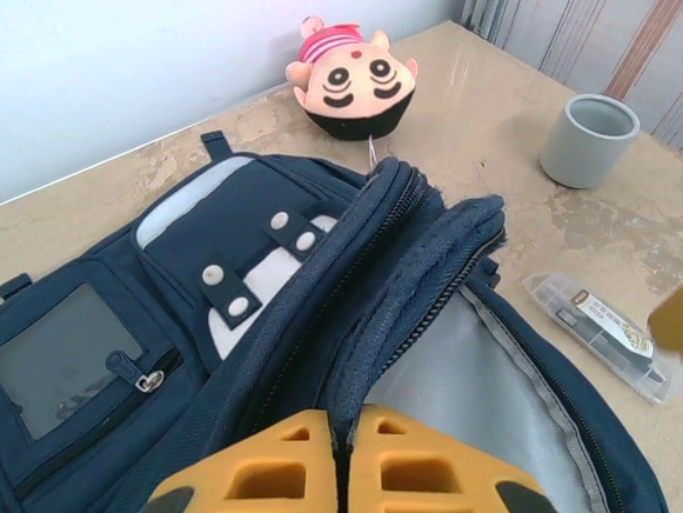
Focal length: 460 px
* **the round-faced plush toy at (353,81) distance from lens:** 469 millimeters
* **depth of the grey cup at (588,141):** 456 millimeters
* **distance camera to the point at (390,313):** 91 millimeters
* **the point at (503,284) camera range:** 426 millimeters
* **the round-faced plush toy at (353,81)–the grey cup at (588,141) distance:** 243 millimeters
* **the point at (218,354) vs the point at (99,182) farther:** the point at (99,182)
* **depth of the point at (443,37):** 691 millimeters
